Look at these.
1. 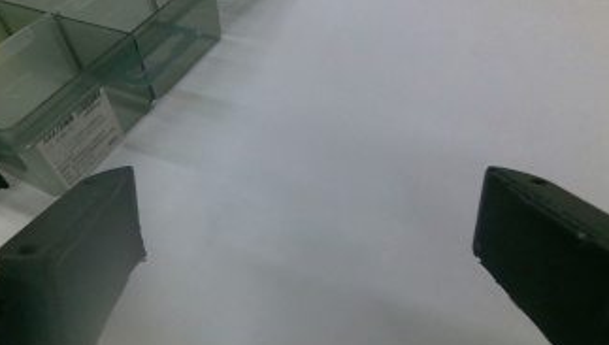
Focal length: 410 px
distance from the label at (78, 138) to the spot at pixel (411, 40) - 17.2 centimetres.
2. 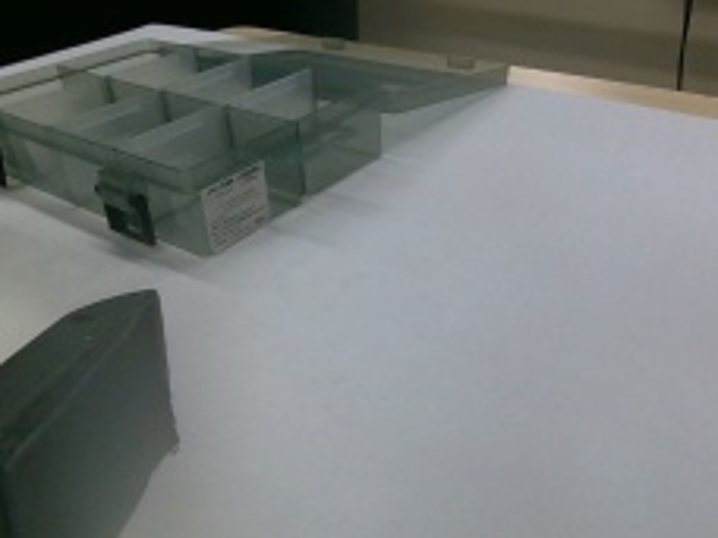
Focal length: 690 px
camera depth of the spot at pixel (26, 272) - 29.6 centimetres.
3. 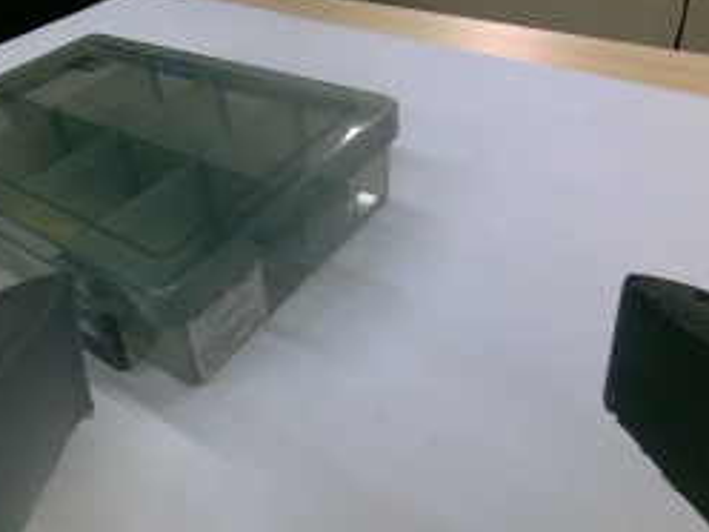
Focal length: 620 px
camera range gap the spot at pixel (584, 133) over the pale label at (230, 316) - 10.2 centimetres.
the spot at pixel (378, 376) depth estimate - 20.5 centimetres.
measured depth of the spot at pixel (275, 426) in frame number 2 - 20.6 centimetres.
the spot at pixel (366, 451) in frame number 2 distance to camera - 19.5 centimetres.
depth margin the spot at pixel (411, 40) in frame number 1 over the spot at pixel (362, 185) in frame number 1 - 6.1 centimetres.
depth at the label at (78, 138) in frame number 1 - 15.3 centimetres.
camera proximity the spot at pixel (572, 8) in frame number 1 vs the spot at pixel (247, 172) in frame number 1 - The spot at pixel (247, 172) in frame number 1.
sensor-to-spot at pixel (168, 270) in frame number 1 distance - 14.0 centimetres.
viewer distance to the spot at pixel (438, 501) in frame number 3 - 17.2 centimetres.
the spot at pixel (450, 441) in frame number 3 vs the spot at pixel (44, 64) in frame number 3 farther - The spot at pixel (44, 64) in frame number 3.
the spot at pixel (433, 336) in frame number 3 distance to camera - 21.7 centimetres.
